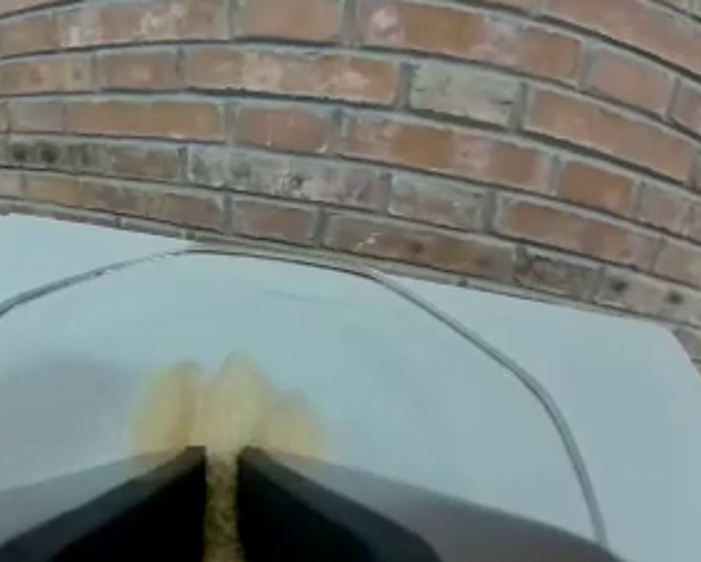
**Is the camera closer to the surface at <556, 184> than to the surface at <281, 501>?
Options: No | Yes**
No

**Is the camera closer to the surface at <402, 412> than to the surface at <395, 157>?
Options: Yes | No**
Yes

**Is the camera closer to the surface at <325, 167> than to the surface at <355, 313>?
Options: Yes | No**
No

**what is distance between the surface at <325, 167> and the surface at <402, 412>
Options: 28.3 cm | 118.8 cm | 58.0 cm**
28.3 cm

**The surface at <221, 73> is how far from the surface at <395, 157>?
Options: 37.3 cm | 21.3 cm**
21.3 cm

**Is the surface at <221, 73> less than 64 cm away from where the picture was taken?
Options: Yes | No**
Yes

**Roughly how far is the surface at <355, 313> from the surface at <281, 501> in the actual scene?
Options: 37.7 cm | 23.5 cm**
23.5 cm

